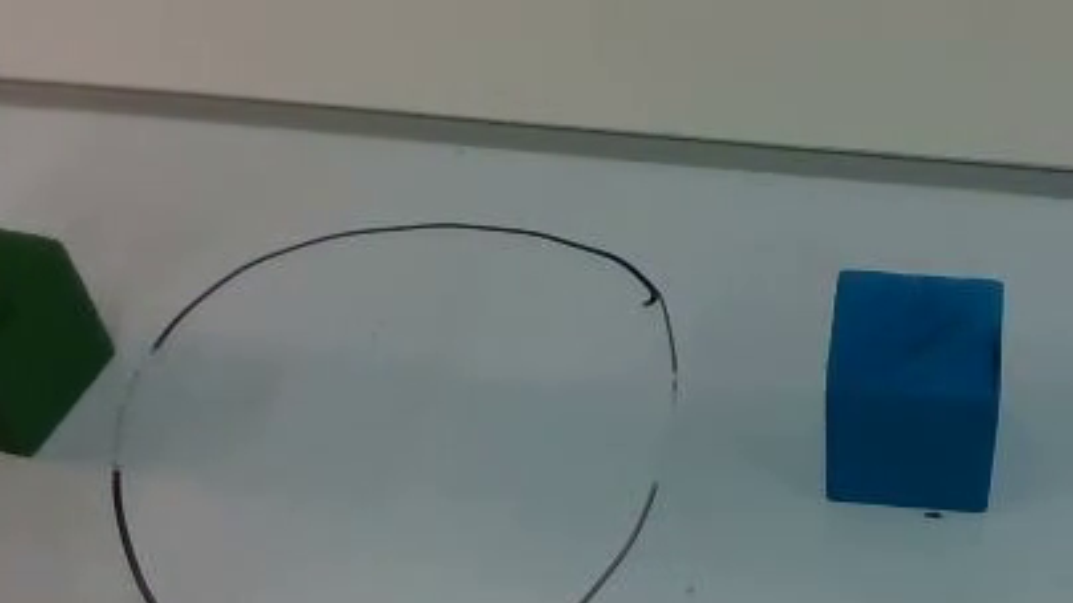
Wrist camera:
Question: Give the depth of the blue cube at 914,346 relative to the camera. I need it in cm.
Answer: 45.3 cm from the camera.

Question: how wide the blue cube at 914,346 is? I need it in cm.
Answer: I'd estimate 4.7 cm.

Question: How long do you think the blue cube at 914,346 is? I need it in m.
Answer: That's around 0.067 m.

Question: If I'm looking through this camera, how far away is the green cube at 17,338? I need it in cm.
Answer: I'd estimate 50.0 cm.

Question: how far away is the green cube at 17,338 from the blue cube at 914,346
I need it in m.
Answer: It's about 0.275 m.

